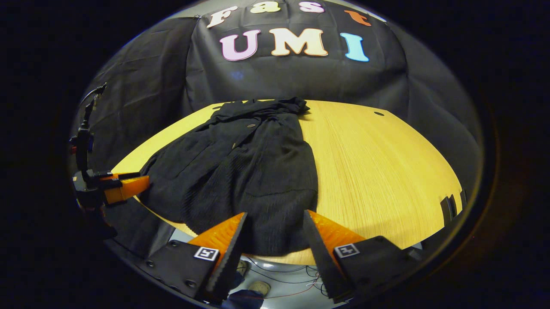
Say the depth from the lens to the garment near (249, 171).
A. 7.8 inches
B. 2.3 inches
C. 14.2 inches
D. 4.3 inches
A
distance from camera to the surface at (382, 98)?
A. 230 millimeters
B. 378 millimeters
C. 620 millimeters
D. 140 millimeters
C
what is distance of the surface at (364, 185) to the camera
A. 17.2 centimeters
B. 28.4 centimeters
A
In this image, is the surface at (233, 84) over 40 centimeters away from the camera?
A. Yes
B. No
A
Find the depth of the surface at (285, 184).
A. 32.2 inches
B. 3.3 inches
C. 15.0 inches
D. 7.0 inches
D
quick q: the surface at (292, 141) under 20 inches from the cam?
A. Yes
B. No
A
